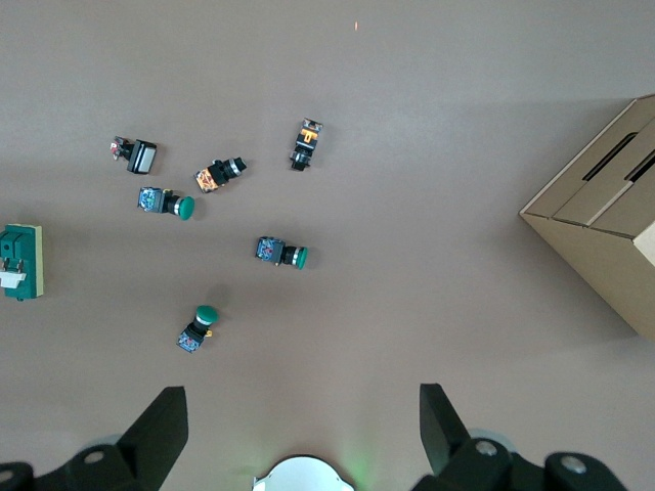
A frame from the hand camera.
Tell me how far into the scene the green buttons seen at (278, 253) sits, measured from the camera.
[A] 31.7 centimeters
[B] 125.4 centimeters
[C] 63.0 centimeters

C

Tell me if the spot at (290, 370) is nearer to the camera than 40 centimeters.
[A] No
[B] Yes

A

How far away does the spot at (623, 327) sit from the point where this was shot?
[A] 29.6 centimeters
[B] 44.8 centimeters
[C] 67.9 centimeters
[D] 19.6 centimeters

C

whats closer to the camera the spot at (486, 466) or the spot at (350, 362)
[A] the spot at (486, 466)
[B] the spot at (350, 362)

A

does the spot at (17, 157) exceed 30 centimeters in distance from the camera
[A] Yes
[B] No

A

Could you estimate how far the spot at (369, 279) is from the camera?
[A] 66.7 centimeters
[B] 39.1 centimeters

A

